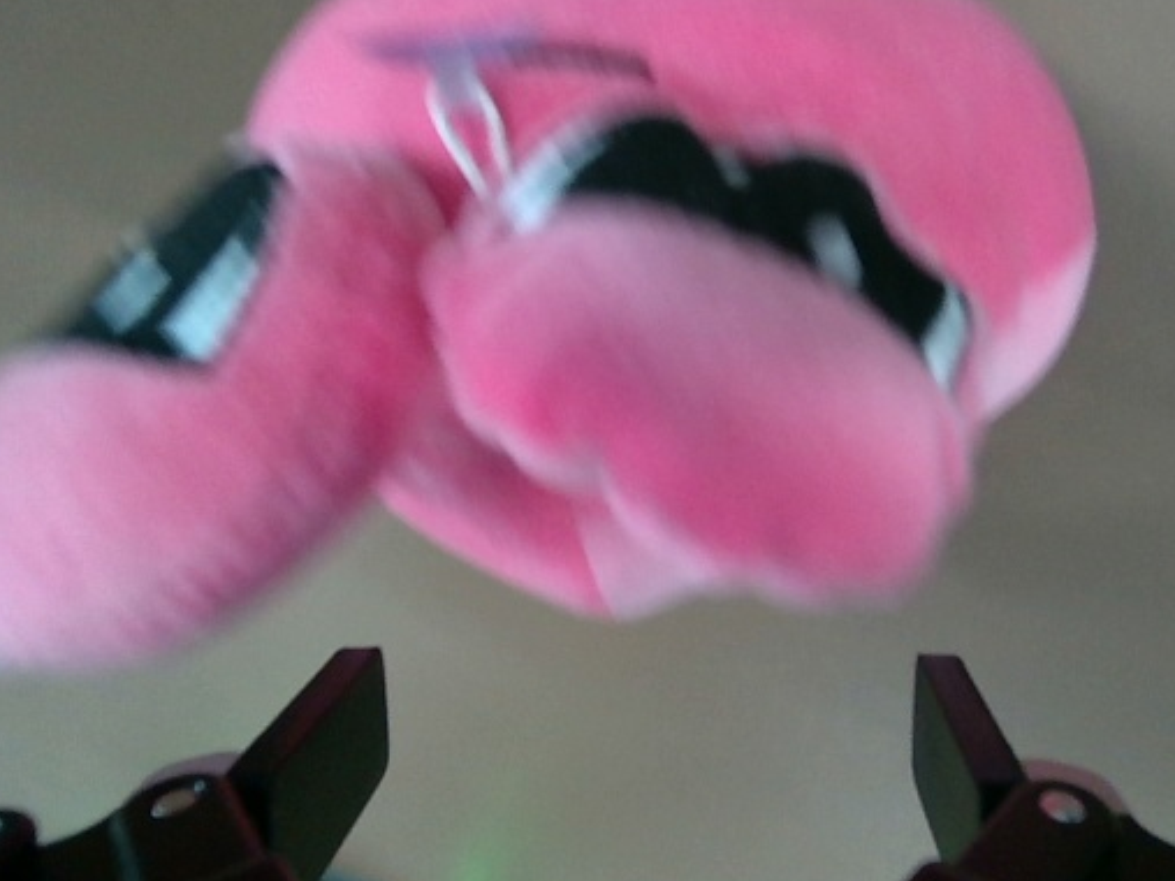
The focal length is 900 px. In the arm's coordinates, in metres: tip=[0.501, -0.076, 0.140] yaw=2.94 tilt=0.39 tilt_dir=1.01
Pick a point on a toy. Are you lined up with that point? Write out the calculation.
Toy: pixel (654, 253)
Going straight down, the gripper lands at: (745, 328)
Error right in the picture ≈ 0.011 m (measured parallel to the ground, though from here the point appears left of the landing spot)
Error up in the picture ≈ 0.099 m
Picture right, in the arm's axes = (cos(yaw), sin(yaw)) = (cos(2.94), sin(2.94)) = (-0.980, 0.200)
Picture up, in the arm's axes = (-sin(yaw), cos(yaw)) = (-0.200, -0.980)
Move = error right × picture right + error up × picture up = 0.011 × (-0.980, 0.200) + 0.099 × (-0.200, -0.980) = (-0.031, -0.095) m
Goal = tip + move = (0.501, -0.076) + (-0.031, -0.095) = (0.470, -0.171) m
Distance to move = √((-0.031)² + (-0.095)²) = 0.100 m
Lined up (within 0.02 m)? 0.100 ≥ 0.02, so no
